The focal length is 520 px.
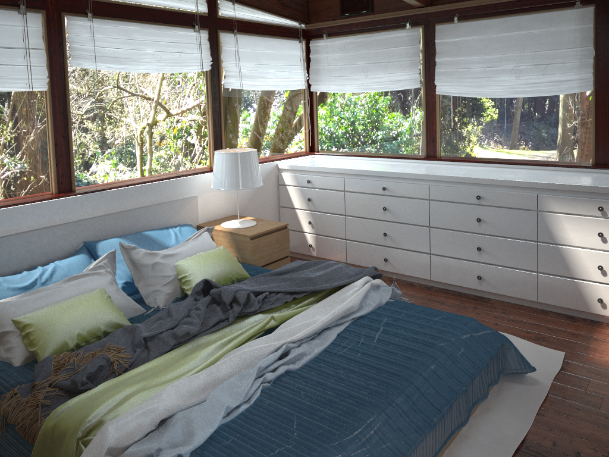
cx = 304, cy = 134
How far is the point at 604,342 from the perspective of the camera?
3051 mm

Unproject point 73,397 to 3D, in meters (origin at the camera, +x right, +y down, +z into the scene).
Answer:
(-0.94, 1.07, 2.10)

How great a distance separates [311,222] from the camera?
4.70m

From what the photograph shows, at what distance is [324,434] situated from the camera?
183 centimetres

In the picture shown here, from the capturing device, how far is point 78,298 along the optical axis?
267 cm

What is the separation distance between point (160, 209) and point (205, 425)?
2.23 m

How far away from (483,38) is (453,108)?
2.12ft

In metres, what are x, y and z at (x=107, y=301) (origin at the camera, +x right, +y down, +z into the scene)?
(-1.03, 0.88, 2.71)

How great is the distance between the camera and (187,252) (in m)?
3.33

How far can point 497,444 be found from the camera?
2172mm

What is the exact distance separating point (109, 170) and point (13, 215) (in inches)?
29.6

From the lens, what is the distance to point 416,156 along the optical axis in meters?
4.79

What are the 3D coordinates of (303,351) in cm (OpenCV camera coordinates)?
(0, 99, 235)

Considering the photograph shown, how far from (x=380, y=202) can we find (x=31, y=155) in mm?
2567

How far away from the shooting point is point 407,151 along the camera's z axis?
4849mm

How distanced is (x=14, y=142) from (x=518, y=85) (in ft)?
11.9

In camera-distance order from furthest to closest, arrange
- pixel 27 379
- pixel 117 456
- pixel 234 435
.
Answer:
1. pixel 27 379
2. pixel 234 435
3. pixel 117 456

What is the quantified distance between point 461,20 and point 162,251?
9.95 ft

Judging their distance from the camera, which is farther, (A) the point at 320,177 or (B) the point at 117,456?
(A) the point at 320,177

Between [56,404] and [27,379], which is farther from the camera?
[27,379]

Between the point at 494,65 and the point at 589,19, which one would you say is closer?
the point at 589,19

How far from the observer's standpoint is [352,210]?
441 centimetres

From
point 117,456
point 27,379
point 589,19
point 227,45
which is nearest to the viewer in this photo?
point 117,456
